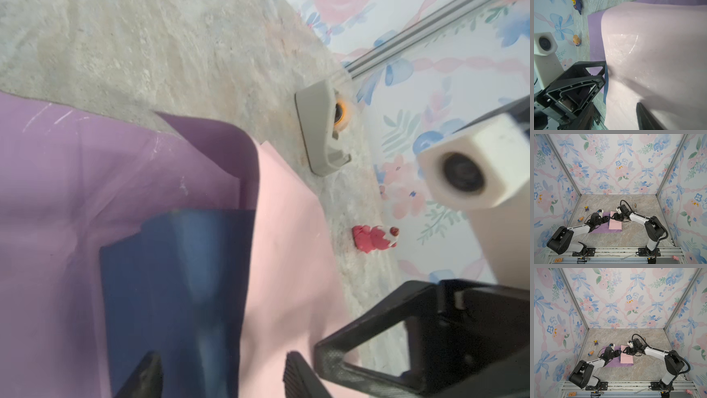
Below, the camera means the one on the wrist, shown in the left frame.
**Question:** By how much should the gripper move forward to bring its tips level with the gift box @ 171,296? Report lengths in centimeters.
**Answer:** Only counting the approach direction, the gift box @ 171,296 is forward of the fingertip plane by 1.4 centimeters.

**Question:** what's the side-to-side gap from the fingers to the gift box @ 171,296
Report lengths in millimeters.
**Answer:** The left-right offset of the gift box @ 171,296 with respect to the end effector is 20 millimeters left.

